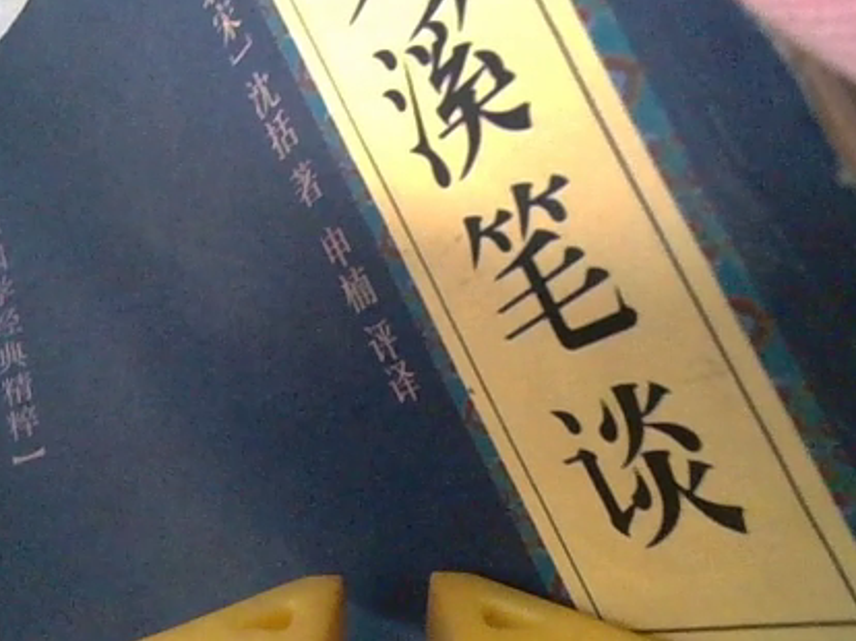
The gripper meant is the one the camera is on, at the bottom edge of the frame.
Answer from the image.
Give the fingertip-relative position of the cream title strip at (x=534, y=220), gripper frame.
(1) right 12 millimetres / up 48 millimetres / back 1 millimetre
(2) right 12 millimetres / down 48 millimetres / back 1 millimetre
1
